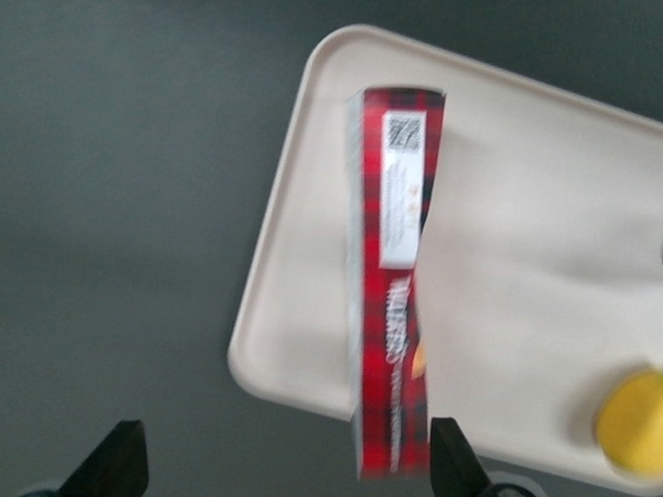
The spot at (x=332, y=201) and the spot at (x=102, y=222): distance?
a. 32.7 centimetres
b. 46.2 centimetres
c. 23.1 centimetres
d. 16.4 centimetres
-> d. 16.4 centimetres
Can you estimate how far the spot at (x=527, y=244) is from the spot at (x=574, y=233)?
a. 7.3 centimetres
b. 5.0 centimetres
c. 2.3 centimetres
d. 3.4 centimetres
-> d. 3.4 centimetres
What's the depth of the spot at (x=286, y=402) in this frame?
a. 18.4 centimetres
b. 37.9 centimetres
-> b. 37.9 centimetres
